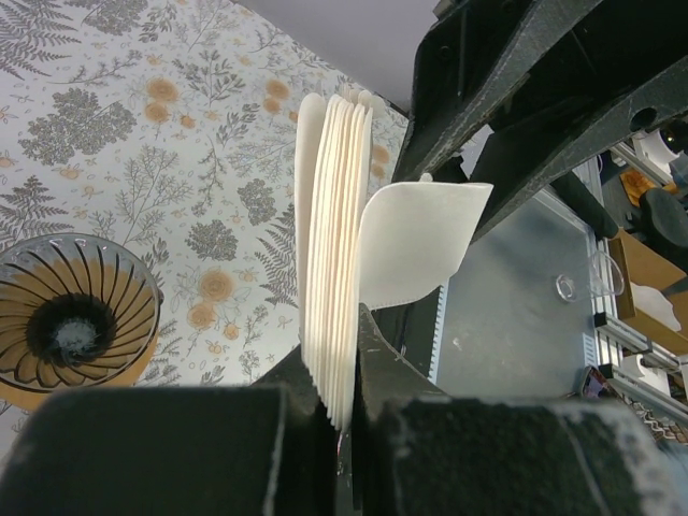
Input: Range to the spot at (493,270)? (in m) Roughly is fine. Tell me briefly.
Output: Roughly 0.77 m.
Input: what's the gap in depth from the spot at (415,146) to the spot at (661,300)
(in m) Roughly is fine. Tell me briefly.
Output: It's 1.47 m deeper.
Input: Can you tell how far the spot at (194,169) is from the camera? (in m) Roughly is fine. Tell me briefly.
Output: The spot at (194,169) sits about 0.55 m away.
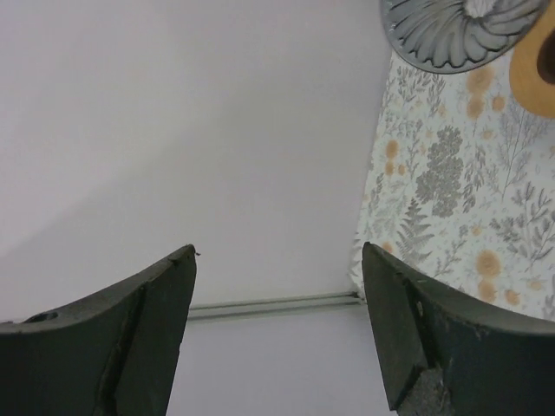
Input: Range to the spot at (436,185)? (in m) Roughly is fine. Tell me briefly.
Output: Roughly 0.59 m.
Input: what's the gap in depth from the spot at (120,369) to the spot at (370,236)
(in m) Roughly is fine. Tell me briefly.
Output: It's 0.70 m deeper.
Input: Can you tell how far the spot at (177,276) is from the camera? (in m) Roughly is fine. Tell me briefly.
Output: The spot at (177,276) sits about 0.12 m away.
